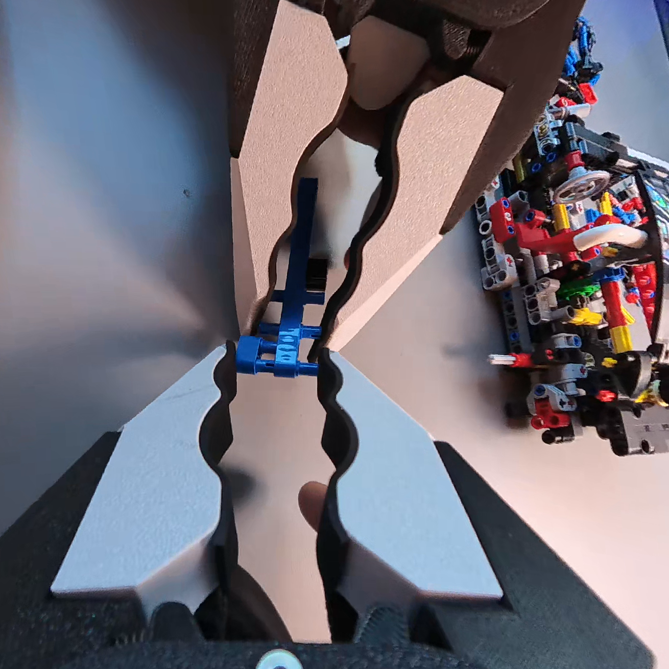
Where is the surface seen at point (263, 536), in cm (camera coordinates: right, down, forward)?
(-2.8, 7.6, 14.3)

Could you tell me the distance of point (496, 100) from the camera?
0.450 feet

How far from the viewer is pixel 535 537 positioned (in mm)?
72

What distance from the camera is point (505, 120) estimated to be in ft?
0.456

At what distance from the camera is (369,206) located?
0.222 metres

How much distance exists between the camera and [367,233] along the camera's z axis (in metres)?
0.144

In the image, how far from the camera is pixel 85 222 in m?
0.146

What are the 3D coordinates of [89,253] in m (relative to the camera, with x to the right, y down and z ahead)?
(-0.090, -0.029, 0.143)

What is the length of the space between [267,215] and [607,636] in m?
0.129

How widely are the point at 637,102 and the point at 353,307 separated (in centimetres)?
44.5

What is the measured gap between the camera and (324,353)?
0.129 m

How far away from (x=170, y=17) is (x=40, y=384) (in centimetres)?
17.4

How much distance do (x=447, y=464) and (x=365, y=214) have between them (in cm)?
15.9

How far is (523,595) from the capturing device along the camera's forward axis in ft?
0.202

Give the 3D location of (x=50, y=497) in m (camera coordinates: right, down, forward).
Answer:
(-0.054, 0.031, 0.067)

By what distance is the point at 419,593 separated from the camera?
6.0 cm
